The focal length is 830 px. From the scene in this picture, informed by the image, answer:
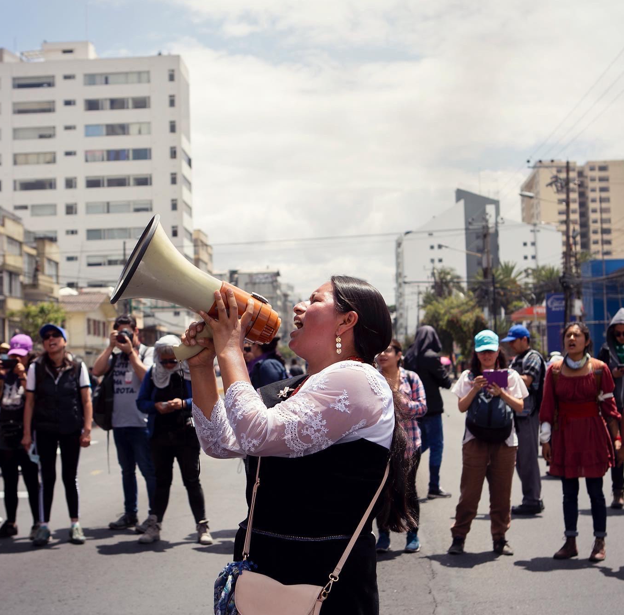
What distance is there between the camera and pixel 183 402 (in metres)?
3.51

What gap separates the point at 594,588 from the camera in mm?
5960

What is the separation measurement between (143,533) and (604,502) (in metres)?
4.16

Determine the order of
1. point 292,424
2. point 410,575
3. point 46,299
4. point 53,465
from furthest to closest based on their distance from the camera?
1. point 46,299
2. point 53,465
3. point 410,575
4. point 292,424

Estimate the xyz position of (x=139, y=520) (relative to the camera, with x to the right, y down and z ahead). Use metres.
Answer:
(-1.85, 2.28, 8.93)

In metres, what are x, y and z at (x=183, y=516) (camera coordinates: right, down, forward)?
(-1.39, 2.26, 9.03)

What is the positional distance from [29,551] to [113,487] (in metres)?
3.99

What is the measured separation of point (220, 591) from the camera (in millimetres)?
2593

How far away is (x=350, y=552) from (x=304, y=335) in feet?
2.35

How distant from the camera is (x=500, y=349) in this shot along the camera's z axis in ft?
24.3

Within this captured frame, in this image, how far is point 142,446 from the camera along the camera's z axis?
844 cm

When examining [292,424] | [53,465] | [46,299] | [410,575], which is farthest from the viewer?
[46,299]

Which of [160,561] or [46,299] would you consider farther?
[46,299]

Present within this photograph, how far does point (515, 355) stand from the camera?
31.9 feet

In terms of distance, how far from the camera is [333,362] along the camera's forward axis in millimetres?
2744

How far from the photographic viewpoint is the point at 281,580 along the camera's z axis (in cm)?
249

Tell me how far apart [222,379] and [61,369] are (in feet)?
18.7

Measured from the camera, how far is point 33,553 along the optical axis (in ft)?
23.9

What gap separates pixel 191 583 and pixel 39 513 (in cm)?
221

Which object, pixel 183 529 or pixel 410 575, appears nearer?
pixel 410 575

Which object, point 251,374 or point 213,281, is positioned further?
point 251,374

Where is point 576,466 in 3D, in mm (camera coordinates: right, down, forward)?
(2154, 1294, 6790)

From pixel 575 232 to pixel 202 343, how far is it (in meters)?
48.7
